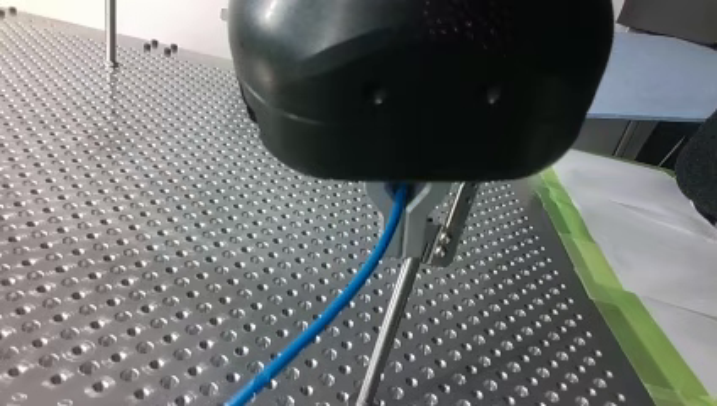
- I'd like to know how much farther pixel x=73, y=92 is than pixel x=149, y=215 from where the camera is.
Options: 6.7 inches | 13.8 inches
- 6.7 inches
- Let me know the depth of pixel x=364, y=217.
Options: 18.5 inches | 10.2 inches
- 18.5 inches
- Tell me how far into the scene pixel x=249, y=322 sits, measured from the camera.
Options: 58.7 inches | 12.4 inches | 26.9 inches
- 12.4 inches
- Give me the depth of pixel x=624, y=263.
Options: 11.1 inches | 20.1 inches
- 20.1 inches
- What's the distance from my viewpoint to pixel x=213, y=171?
Options: 66.2 inches | 18.7 inches | 35.2 inches | 124.6 inches
- 18.7 inches
- Report the depth value at pixel x=677, y=329.
Options: 55.9 inches | 16.6 inches | 102.4 inches | 30.5 inches
- 16.6 inches
- Using depth, how far is pixel x=249, y=322 from pixel x=364, y=217?
Options: 7.2 inches | 2.9 inches | 11.3 inches | 4.5 inches
- 7.2 inches
